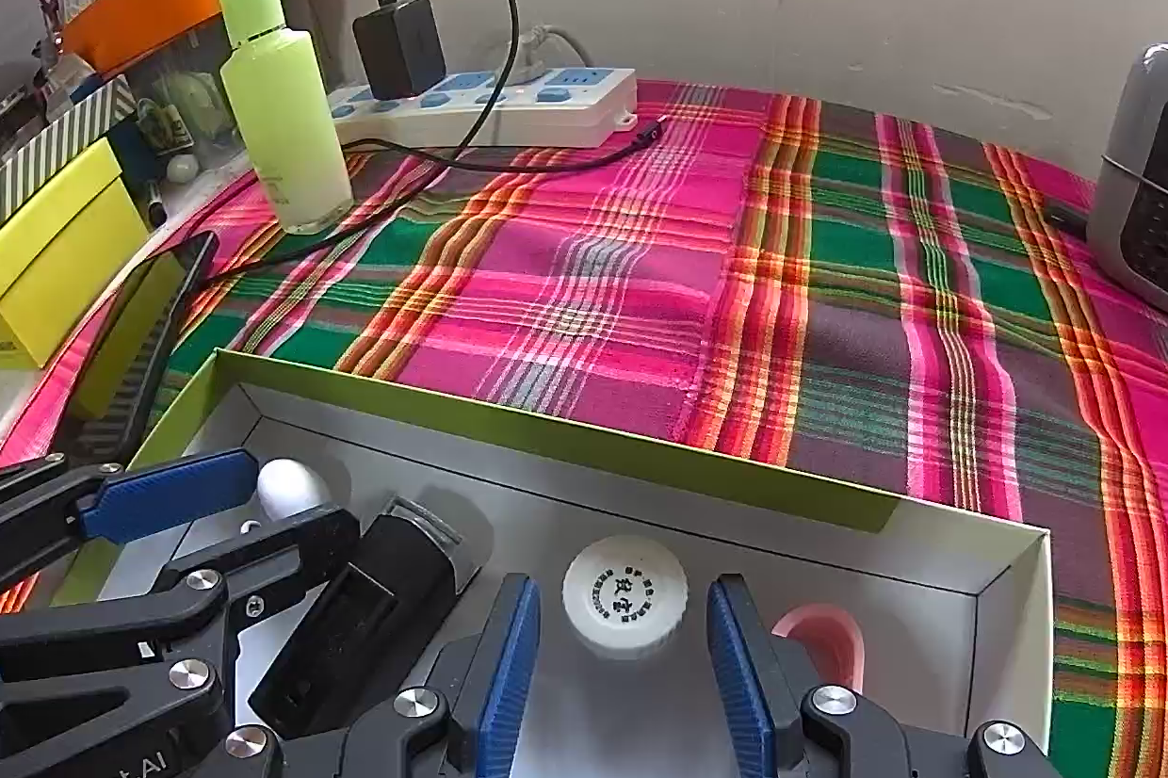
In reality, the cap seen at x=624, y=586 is 2.6 cm wide.
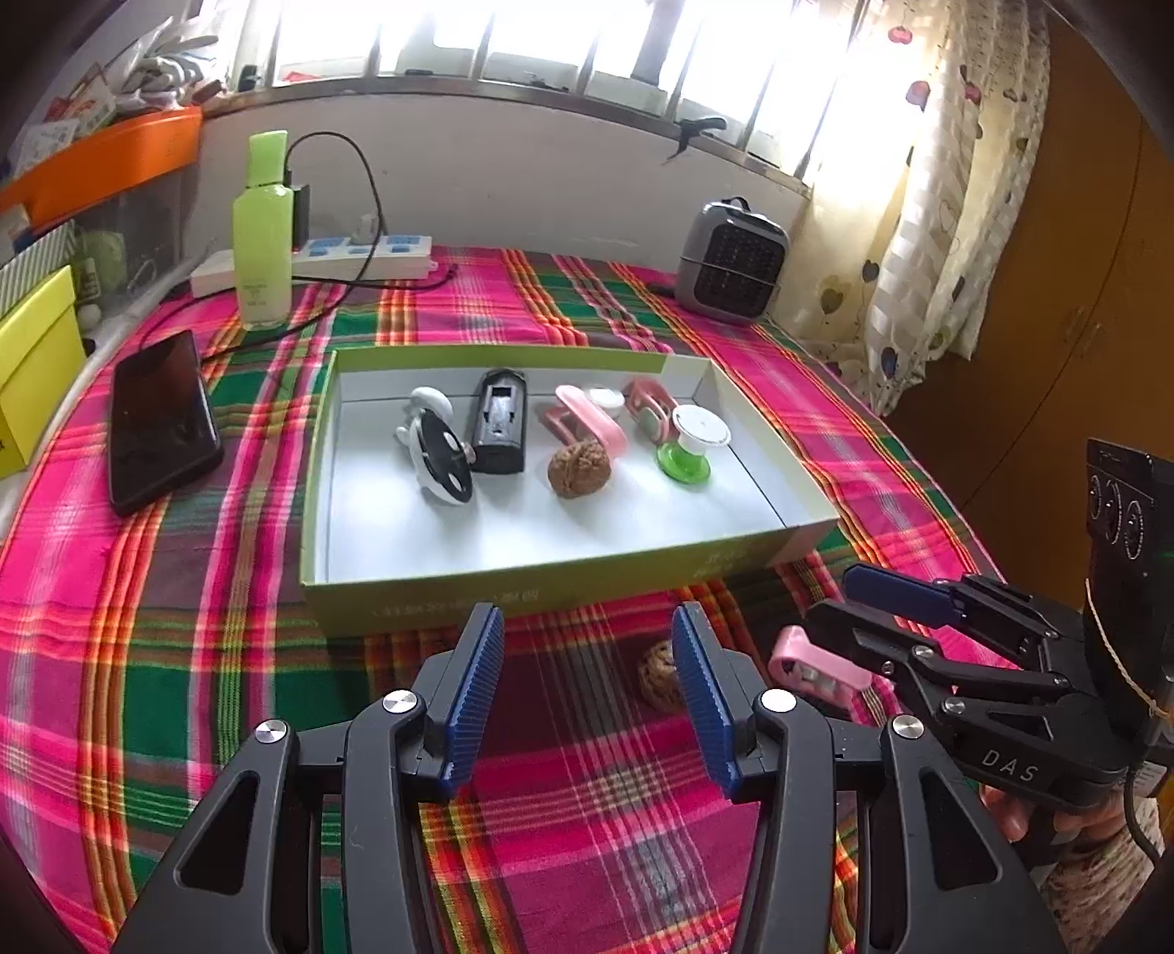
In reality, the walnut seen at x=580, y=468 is 2.9 cm wide.
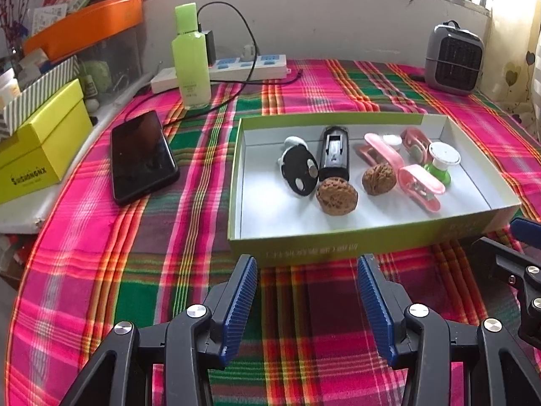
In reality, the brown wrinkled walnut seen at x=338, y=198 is 2.8 cm wide.
